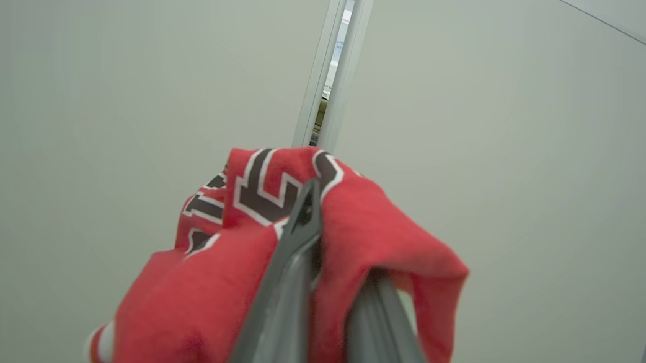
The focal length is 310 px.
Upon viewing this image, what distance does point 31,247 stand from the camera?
0.476m

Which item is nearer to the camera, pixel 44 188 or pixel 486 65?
pixel 44 188

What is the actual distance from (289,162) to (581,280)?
937 millimetres

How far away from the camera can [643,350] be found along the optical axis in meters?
0.787

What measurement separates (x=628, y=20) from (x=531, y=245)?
0.609 m

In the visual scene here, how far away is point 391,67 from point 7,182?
2.203 feet

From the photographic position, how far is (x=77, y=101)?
0.475m

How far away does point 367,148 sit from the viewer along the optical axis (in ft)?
1.924

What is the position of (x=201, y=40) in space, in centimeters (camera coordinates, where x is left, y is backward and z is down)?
(20.6, -51.0, -24.0)

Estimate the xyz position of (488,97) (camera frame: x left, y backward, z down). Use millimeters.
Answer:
(-349, -623, -178)

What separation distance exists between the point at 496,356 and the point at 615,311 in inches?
14.97

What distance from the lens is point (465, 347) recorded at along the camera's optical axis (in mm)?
675

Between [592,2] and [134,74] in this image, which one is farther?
[592,2]

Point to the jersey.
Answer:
(196, 299)

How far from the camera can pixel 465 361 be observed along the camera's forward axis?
0.679 m

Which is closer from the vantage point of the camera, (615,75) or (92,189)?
(92,189)

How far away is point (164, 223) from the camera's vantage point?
52.1 centimetres

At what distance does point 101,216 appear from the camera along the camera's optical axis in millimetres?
497

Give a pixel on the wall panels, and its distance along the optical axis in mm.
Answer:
(493, 138), 637 mm
